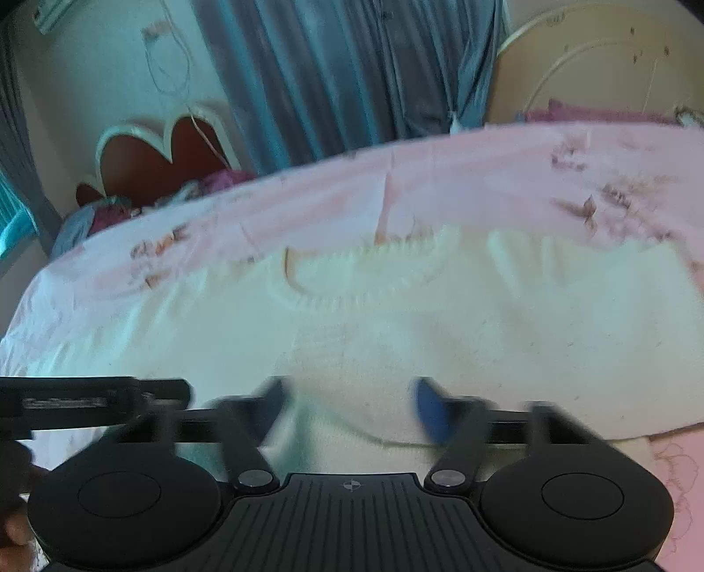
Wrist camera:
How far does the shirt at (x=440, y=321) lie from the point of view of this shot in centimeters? Somewhere near 20.3 centimetres.
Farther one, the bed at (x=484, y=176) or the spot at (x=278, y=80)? The spot at (x=278, y=80) is farther.
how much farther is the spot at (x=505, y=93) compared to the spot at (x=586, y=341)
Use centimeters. Close to 97.8 centimetres.
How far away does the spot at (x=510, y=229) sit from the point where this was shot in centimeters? Approximately 25.4 centimetres.
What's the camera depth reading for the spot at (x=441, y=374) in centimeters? I'd estimate 17.7 centimetres.
